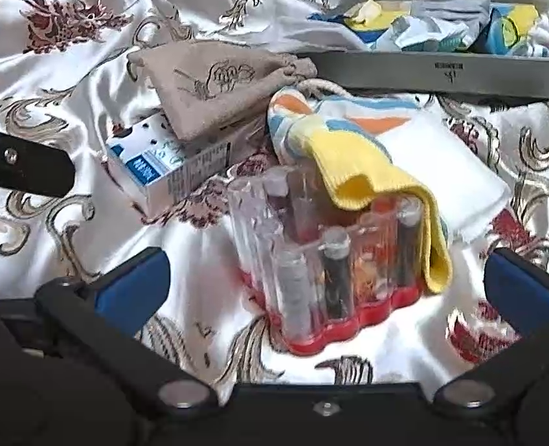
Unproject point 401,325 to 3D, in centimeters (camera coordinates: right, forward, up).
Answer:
(6.2, 23.8, -5.3)

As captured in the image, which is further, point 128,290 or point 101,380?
point 128,290

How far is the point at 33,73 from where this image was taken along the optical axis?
462 mm

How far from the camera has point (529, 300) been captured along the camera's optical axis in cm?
10.0

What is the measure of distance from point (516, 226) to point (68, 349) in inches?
11.42

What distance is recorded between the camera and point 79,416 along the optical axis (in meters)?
0.056

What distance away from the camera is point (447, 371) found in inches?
8.34

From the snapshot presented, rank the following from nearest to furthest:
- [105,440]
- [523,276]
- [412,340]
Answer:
[105,440] → [523,276] → [412,340]

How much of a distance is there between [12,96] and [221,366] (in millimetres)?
356

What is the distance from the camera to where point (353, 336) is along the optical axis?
23.9 centimetres

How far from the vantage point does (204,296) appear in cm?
27.5

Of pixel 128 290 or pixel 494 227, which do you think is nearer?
pixel 128 290

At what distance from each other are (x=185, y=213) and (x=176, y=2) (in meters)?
0.431

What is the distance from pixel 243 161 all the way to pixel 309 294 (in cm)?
18.4

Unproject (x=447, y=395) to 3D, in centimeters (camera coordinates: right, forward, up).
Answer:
(2.2, 5.9, -2.3)

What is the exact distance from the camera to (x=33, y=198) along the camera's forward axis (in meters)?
0.324

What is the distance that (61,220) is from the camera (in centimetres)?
30.7

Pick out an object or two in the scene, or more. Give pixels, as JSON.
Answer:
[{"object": "beige drawstring pouch", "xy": [217, 94]}, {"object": "yellow cuff", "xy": [366, 156]}, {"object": "grey tray", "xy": [489, 79]}, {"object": "blue-and-white carton", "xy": [158, 169]}]
